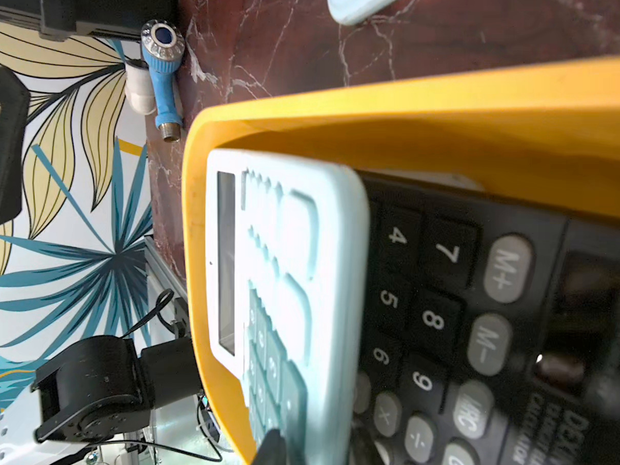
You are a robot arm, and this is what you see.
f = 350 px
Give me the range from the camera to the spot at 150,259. 62.2 cm
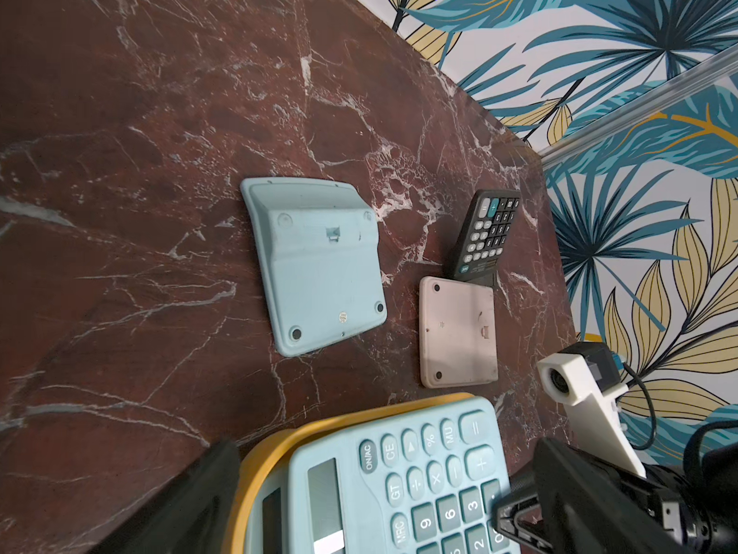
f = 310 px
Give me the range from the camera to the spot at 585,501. 6.9 cm
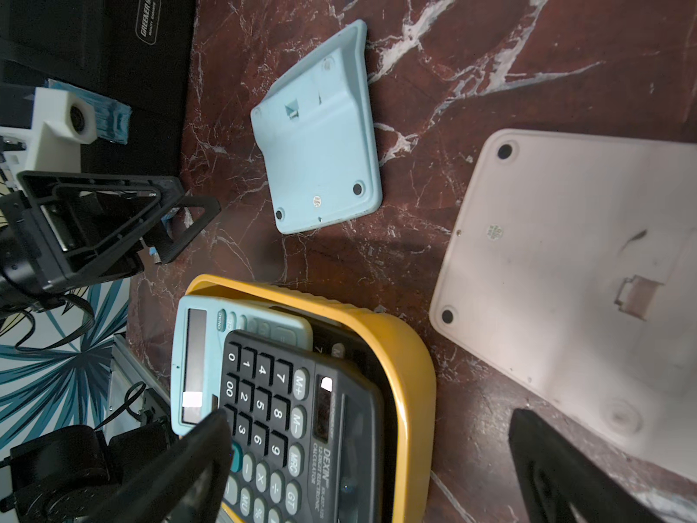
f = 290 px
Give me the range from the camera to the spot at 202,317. 27.3 cm
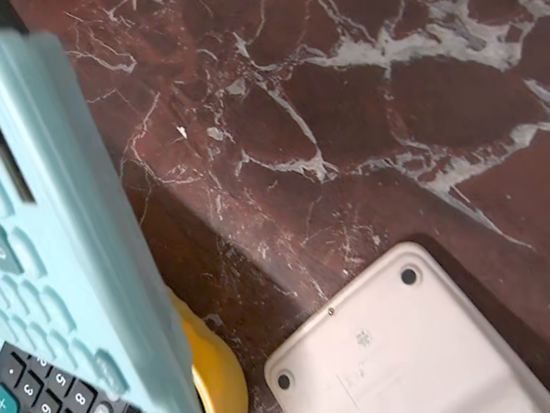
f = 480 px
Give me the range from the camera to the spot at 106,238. 12.8 cm
